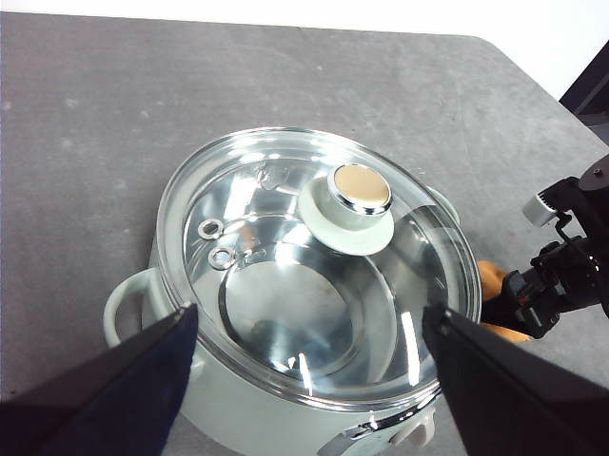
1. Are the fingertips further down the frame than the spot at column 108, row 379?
No
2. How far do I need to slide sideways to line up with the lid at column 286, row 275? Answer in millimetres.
Left by 22 mm
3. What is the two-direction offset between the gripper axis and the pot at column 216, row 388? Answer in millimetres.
Left by 56 mm, down by 107 mm
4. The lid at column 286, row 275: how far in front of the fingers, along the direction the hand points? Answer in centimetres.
~23 cm
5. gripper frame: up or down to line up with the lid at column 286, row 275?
Down
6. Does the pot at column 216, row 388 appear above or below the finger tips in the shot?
Below
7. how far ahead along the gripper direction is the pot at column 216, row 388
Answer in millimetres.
~93 mm
